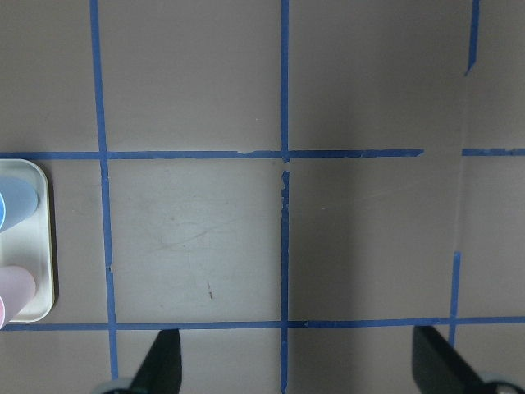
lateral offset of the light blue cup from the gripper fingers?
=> 30.9 centimetres left
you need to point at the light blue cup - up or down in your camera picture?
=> up
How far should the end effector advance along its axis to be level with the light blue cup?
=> 29.7 centimetres
